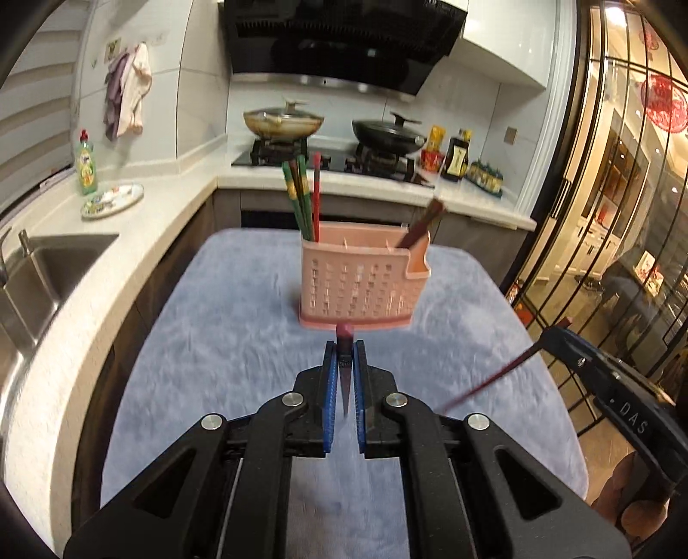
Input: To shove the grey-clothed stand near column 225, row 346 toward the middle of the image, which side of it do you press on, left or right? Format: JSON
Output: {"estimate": "left"}
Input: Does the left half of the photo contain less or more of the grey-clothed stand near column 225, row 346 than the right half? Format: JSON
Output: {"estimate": "more"}
